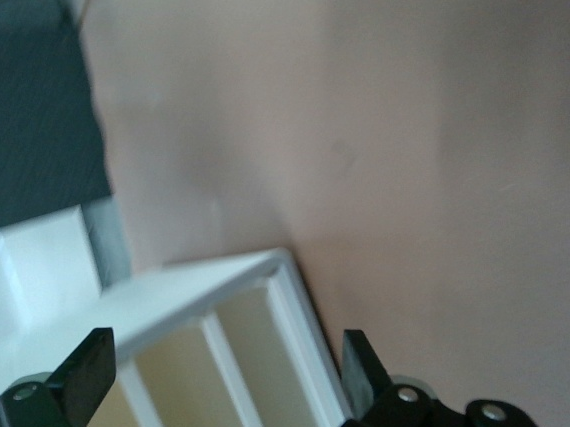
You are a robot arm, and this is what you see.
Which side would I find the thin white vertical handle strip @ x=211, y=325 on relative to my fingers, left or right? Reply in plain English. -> That's left.
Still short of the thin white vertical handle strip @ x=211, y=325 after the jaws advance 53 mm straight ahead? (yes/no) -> yes
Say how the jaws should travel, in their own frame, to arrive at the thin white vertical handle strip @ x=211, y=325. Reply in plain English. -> You'd move 22 mm left, 42 mm down and 128 mm forward.
